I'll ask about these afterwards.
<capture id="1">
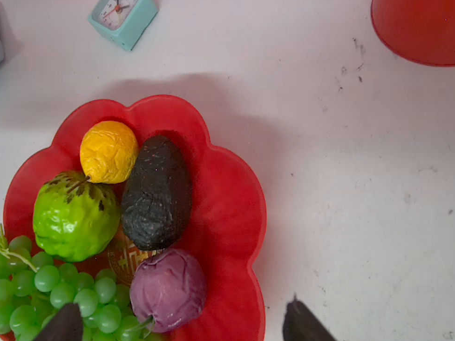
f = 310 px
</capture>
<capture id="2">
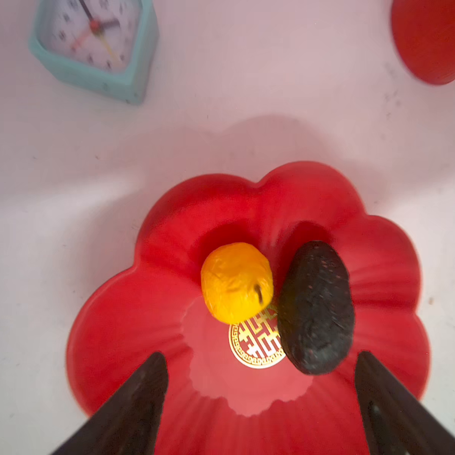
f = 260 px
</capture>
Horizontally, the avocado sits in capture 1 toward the left.
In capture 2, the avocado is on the right.
